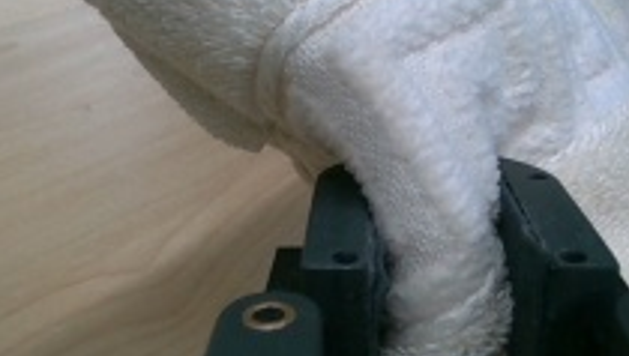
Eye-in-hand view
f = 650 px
<question>Point (504, 10) to the cloth near (450, 118), how far in centimeters? Tell me briefly.</question>
<answer>About 2.5 centimetres.</answer>
<question>Say the depth of the cloth near (450, 118). Report lengths in centimeters. Answer in a sentence.</question>
<answer>That's 9.2 centimetres.</answer>
<question>what depth is point (259, 115) at
Report lengths in centimeters. Tell me briefly.</question>
<answer>Close to 10.0 centimetres.</answer>
<question>What's the camera's distance to point (570, 178) in centimeters? Tell me briefly.</question>
<answer>11.3 centimetres or so.</answer>
